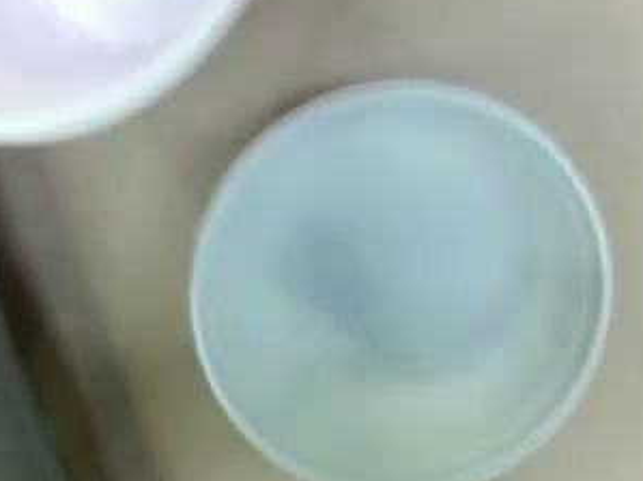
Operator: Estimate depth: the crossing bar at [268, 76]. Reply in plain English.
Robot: The camera can't see the crossing bar from here.
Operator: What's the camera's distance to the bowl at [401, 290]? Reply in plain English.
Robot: Looks like 10.3 inches.
